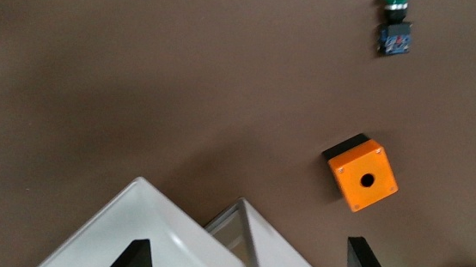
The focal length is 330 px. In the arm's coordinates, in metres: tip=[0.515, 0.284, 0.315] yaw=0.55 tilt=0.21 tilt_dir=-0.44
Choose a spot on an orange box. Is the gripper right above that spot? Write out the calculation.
Orange box: at (362, 172)
Going straight down, the gripper lands at: (234, 101)
Offset right in the picture ≈ 0.168 m
Offset up in the picture ≈ -0.094 m
Picture right, in the arm's axes = (cos(yaw), sin(yaw)) = (cos(0.55), sin(0.55)) = (0.853, 0.523)
Picture up, in the arm's axes = (-sin(yaw), cos(yaw)) = (-0.523, 0.853)
Move = offset right × picture right + offset up × picture up = 0.168 × (0.853, 0.523) + (-0.094) × (-0.523, 0.853) = (0.192, 0.008) m
Goal = tip + move = (0.515, 0.284) + (0.192, 0.008) = (0.707, 0.292) m
Length of the move = √(0.192² + 0.008²) = 0.192 m
Lined up (within 0.02 m)? 0.192 ≥ 0.02, so no
